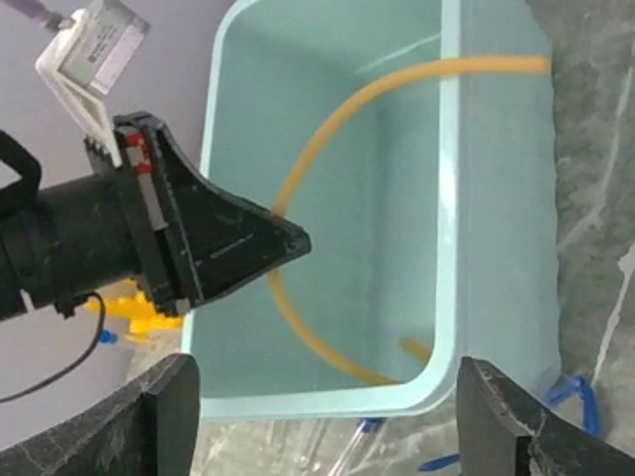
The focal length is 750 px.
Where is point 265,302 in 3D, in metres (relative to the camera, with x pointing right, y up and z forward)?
(-0.035, -0.044, 0.515)

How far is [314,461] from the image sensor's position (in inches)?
22.46

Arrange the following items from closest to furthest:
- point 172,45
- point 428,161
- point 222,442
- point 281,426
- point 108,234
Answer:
point 108,234 → point 428,161 → point 281,426 → point 222,442 → point 172,45

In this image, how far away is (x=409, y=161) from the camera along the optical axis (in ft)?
1.903

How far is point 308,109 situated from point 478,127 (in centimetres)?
22.0

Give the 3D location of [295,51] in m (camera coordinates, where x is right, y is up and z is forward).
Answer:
(-0.016, 0.137, 0.563)

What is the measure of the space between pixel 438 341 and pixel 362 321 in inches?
9.23

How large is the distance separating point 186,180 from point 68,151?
0.403m

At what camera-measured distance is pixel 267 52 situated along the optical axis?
0.555m

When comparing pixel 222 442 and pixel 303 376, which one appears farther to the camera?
pixel 222 442

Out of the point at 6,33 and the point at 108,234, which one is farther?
the point at 6,33

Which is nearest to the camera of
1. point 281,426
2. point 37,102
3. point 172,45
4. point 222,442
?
point 281,426

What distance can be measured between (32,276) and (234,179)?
0.620ft

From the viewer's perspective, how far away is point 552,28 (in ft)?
1.685

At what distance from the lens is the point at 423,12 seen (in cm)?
51.2

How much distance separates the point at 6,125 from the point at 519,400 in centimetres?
68.9

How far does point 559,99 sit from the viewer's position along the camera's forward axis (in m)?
0.495

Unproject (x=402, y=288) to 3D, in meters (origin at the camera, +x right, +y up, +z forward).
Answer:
(0.063, -0.037, 0.550)

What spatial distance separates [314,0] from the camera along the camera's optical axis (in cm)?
51.3

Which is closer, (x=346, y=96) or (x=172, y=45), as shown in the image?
(x=346, y=96)

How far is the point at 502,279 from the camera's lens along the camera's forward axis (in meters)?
0.383

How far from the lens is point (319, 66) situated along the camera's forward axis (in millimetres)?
578
